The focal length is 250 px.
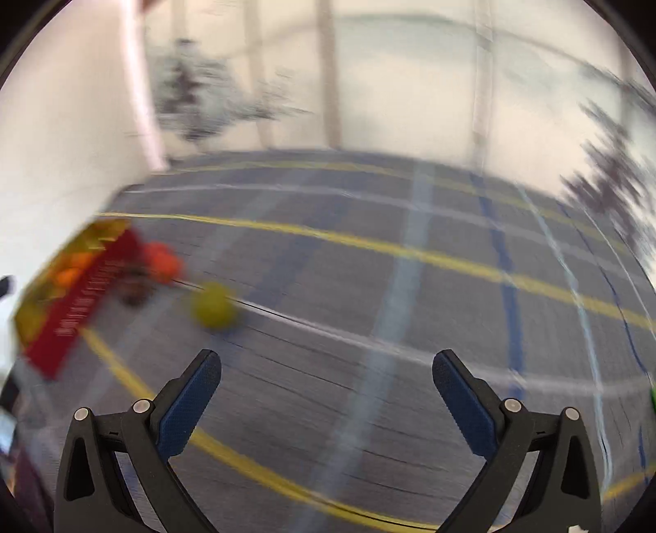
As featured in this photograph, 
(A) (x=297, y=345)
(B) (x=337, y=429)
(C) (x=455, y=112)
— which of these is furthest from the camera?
(C) (x=455, y=112)

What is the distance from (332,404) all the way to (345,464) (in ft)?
0.130

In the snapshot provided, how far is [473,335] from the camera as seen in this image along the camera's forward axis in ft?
0.547

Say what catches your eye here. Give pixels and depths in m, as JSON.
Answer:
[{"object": "tablecloth", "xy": [369, 410], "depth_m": 0.137}]

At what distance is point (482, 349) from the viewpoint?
0.158 m

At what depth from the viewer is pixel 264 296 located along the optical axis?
0.213 metres

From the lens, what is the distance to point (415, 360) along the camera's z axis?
0.523 ft

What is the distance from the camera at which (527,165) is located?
53.6 cm

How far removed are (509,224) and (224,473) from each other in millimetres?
407

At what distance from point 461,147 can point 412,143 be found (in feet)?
0.543

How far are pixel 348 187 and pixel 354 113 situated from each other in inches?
21.74

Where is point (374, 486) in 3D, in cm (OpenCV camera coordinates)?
(2.6, 11.4, 10.2)

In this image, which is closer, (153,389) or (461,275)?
(153,389)

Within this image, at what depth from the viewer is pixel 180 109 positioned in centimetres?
110.4

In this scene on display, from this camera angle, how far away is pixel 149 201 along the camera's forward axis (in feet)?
1.398

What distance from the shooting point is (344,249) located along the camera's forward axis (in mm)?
252

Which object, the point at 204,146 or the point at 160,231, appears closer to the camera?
the point at 160,231

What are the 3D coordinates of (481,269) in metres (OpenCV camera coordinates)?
(0.156, -0.009, 0.219)
